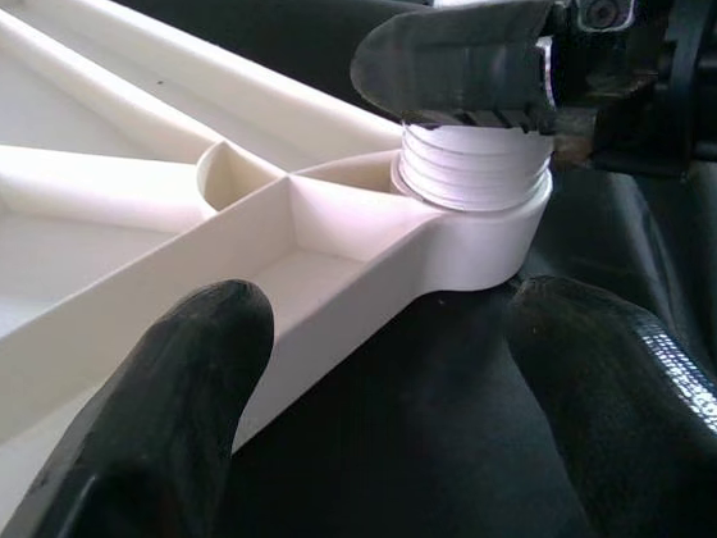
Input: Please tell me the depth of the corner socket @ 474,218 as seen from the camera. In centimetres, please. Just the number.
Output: 14
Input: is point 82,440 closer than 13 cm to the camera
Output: yes
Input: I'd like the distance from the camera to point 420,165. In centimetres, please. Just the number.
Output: 14
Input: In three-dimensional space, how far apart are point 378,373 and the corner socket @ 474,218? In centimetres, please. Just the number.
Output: 5
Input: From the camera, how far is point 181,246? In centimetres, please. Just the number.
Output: 12
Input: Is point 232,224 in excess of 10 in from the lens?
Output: no
